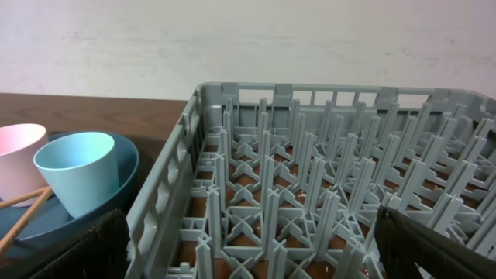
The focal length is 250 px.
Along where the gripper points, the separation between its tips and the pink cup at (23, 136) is 208 mm.
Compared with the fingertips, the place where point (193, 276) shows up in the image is lower.
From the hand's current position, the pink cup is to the left.
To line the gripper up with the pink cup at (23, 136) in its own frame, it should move 277 mm left and 55 mm down.
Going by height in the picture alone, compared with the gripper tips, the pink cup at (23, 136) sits higher.
